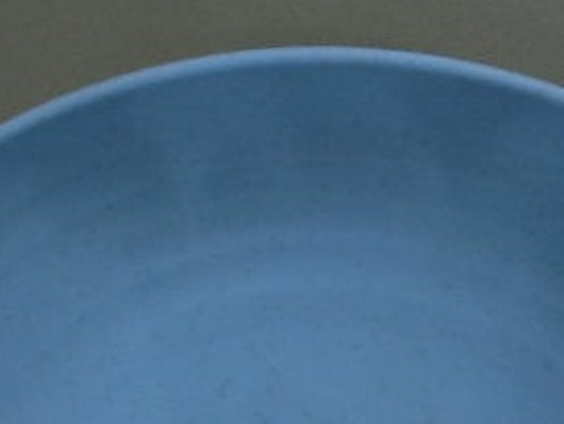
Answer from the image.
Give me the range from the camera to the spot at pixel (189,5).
It's roughly 18.7 centimetres from the lens.
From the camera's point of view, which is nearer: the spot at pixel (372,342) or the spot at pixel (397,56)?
It looks like the spot at pixel (397,56) is nearer.
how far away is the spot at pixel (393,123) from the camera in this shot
Depth: 15.9 centimetres.
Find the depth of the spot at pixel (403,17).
Maybe 18.2 centimetres.
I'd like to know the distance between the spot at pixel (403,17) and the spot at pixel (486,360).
Close to 6.6 centimetres.
